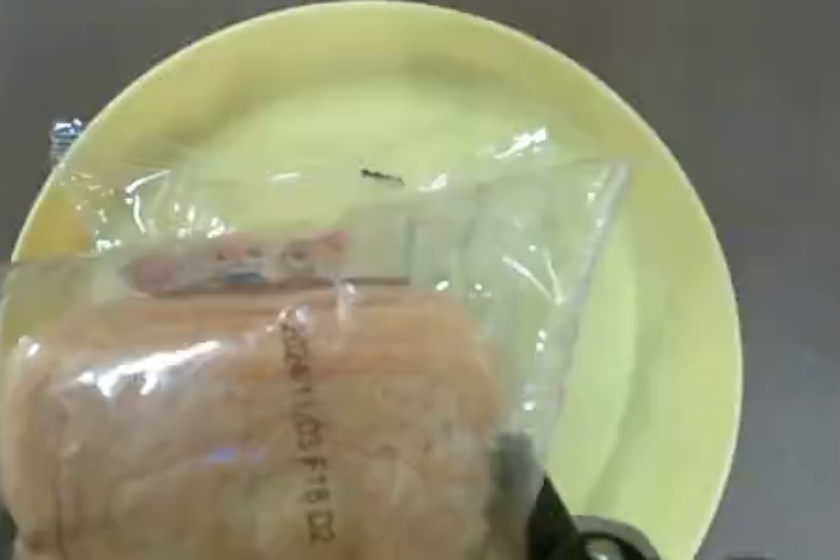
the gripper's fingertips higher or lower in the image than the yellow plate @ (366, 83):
lower
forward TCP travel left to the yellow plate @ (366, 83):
4.2cm
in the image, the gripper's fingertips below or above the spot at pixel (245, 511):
above
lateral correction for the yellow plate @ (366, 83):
right
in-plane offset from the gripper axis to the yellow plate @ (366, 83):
1.7cm to the right, 7.9cm up
